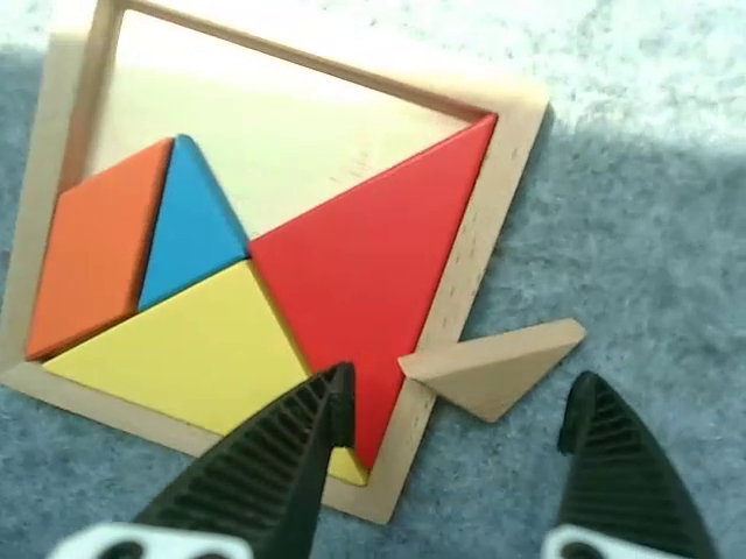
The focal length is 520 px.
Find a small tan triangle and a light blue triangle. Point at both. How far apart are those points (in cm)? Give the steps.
Small tan triangle: at (483, 373), depth ≈ 13.0 cm
Light blue triangle: at (201, 239), depth ≈ 13.7 cm
Offset across the image ≈ 8.0 cm
Depth offset = 13.7 − 13.0 = 0.7 cm
Distance = √(offset across the image² + depth offset²) = √(8.0² + 0.7²) = 8.0 cm
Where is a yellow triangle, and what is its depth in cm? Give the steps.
Location: (208, 355)
Opposite edges: (146, 311), (208, 430)
Span in pixels = √((208 − 146)² + (430 − 311)²) = 134 px
Actual span ≈ 3.6 cm
Depth = focal length × actual span / span in pixels = 520 × 3.6 / 134 = 14.0 cm
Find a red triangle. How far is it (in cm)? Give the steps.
Location: (351, 270)
Opposite edges: (268, 233), (433, 292)
Span in pixels = √((433 − 268)² + (292 − 233)²) = 175 px
Actual span ≈ 4.5 cm
Depth = focal length × actual span / span in pixels = 520 × 4.5 / 175 = 13.4 cm
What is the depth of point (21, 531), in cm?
16.9
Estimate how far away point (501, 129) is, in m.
0.125
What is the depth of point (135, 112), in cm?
13.8
